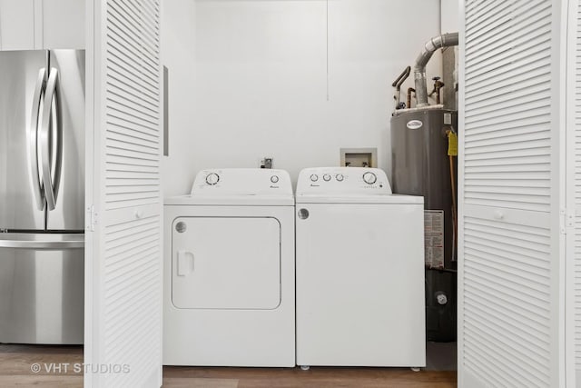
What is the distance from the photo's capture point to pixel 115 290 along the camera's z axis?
1262 millimetres

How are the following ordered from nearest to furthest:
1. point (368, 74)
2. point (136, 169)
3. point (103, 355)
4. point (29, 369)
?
point (103, 355), point (136, 169), point (29, 369), point (368, 74)

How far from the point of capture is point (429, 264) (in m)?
2.14

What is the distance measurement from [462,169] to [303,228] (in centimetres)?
80

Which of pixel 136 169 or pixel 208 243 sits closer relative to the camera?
pixel 136 169

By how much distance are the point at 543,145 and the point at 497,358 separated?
2.73 ft

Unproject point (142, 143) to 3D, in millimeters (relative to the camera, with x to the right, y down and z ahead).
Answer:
(-636, -218, 1514)

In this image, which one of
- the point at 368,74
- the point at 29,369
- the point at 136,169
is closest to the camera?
the point at 136,169

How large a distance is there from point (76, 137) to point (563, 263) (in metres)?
2.18

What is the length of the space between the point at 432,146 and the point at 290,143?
990 millimetres

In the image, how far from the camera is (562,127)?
3.57ft

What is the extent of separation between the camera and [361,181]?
228cm

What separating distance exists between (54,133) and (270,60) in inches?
58.3

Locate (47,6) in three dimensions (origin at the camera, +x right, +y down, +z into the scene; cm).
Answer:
(-142, -109, 207)

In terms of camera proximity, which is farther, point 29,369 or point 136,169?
point 29,369

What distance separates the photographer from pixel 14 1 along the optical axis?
2080 mm

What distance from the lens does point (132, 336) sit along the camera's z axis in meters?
1.41

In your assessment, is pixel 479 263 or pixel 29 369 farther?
pixel 29 369

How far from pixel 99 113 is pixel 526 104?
4.80 feet

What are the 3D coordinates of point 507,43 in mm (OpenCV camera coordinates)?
(822, -572, 1342)

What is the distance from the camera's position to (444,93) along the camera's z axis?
253 centimetres

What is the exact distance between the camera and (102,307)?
1167mm

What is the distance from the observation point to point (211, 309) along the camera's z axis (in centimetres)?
185
